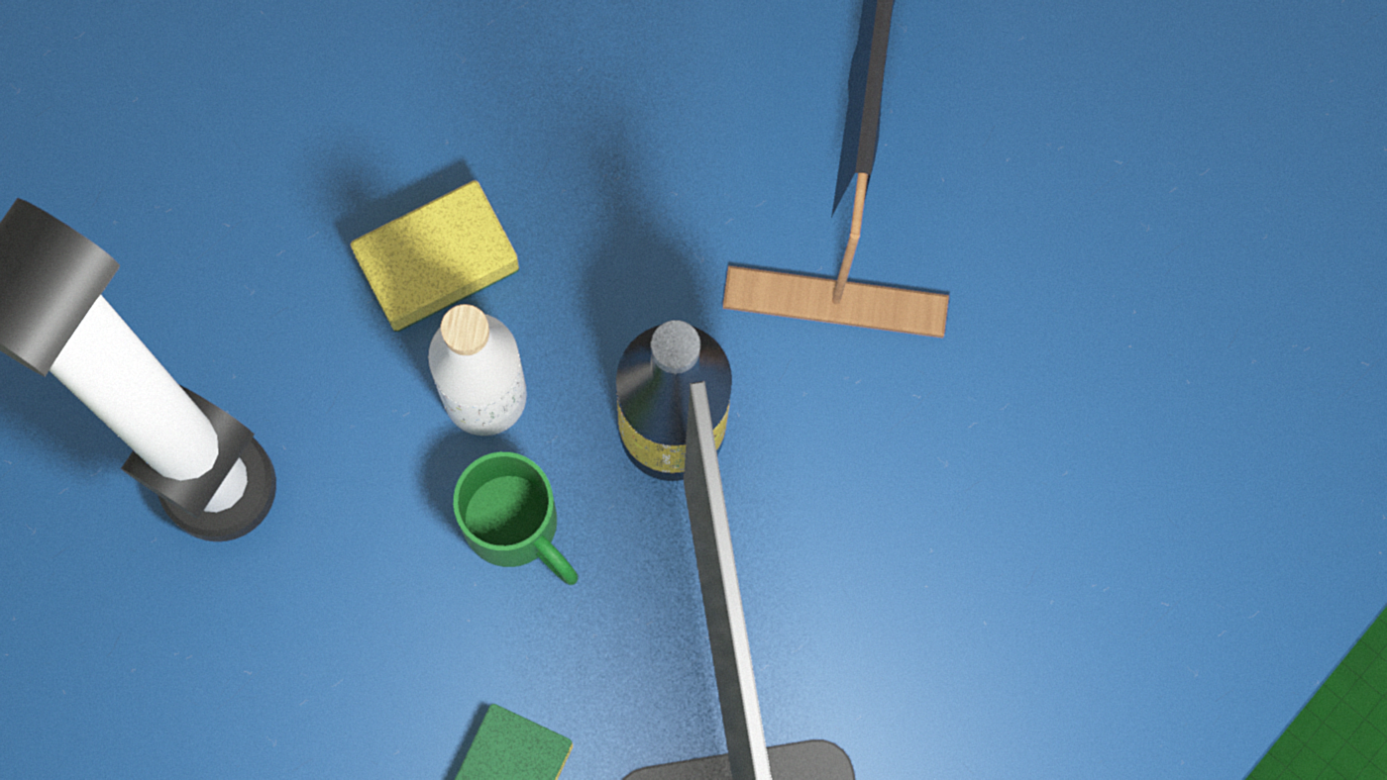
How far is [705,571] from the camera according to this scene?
1838 millimetres

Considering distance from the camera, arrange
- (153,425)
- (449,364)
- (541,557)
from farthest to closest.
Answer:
(541,557)
(449,364)
(153,425)

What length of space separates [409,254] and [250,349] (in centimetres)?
13.8

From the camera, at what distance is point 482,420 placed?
2045 mm

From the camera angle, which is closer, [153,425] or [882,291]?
[153,425]

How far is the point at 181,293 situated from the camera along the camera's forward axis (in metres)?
2.122

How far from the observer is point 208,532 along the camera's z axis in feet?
6.746

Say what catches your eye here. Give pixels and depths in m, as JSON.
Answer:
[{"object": "bottle", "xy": [666, 395], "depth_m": 1.880}, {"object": "sponge", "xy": [435, 255], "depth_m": 2.088}]

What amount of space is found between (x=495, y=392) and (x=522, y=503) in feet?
0.482

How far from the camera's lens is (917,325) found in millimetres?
2113

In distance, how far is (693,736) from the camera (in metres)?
2.068

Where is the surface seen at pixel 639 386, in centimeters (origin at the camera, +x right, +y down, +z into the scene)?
(-3.5, -0.2, 189.4)

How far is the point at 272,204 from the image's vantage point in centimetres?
213.6

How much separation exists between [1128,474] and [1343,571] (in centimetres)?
16.7

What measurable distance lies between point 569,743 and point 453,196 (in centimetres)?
39.7

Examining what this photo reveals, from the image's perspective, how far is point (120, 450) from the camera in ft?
6.891

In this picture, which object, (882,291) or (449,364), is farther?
(882,291)

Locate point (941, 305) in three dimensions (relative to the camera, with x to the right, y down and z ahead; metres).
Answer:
(0.178, -0.061, 2.116)
